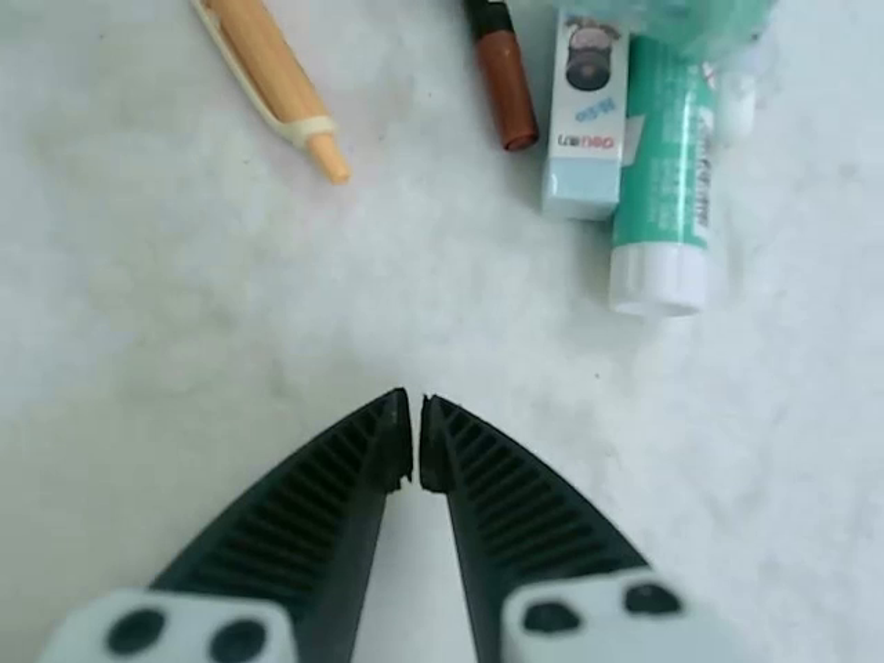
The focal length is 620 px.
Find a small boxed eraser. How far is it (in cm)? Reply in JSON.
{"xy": [587, 118], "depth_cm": 12.5}
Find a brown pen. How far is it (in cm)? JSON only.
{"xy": [500, 76], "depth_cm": 13.5}
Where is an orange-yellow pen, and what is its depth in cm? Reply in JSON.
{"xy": [270, 69], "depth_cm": 13.3}
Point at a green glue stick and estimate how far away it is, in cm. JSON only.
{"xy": [670, 194], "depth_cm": 12.0}
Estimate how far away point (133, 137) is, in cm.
14.3
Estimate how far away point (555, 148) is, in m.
0.125
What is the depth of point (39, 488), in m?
0.134
